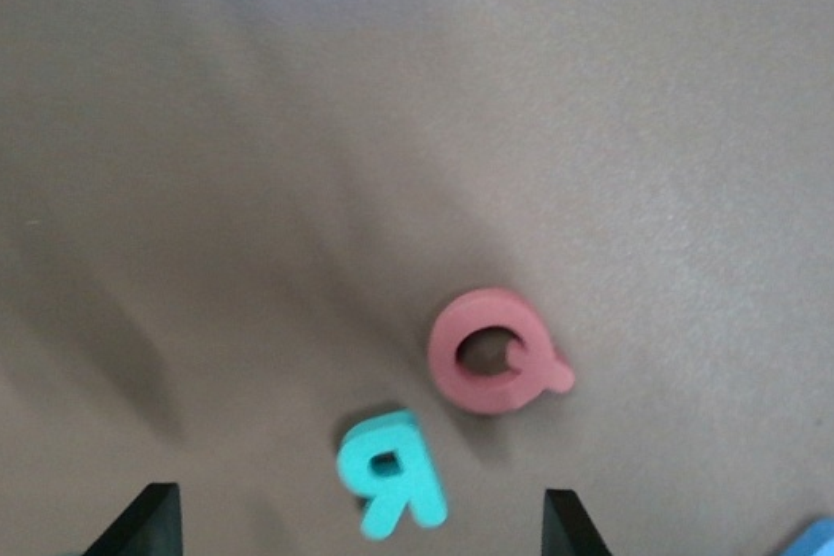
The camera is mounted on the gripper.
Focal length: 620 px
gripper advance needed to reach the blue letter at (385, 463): 1.4 centimeters
